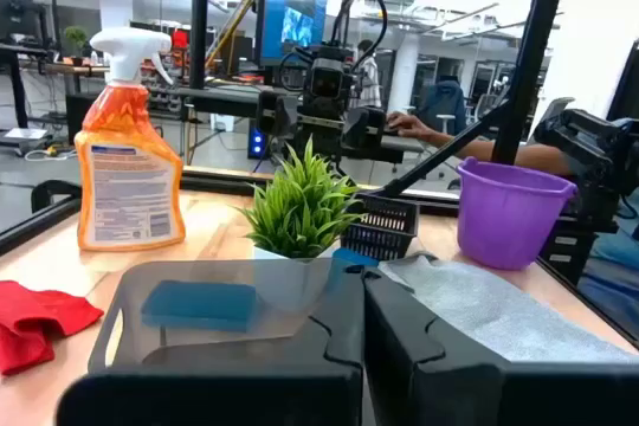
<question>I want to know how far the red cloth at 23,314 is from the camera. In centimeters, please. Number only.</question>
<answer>30.5</answer>
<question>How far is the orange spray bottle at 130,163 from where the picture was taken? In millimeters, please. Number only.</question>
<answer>455</answer>
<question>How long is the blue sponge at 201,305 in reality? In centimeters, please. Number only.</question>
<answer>9.1</answer>
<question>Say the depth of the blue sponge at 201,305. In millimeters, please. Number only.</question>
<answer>327</answer>
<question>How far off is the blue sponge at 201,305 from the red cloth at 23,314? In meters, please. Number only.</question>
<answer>0.139</answer>
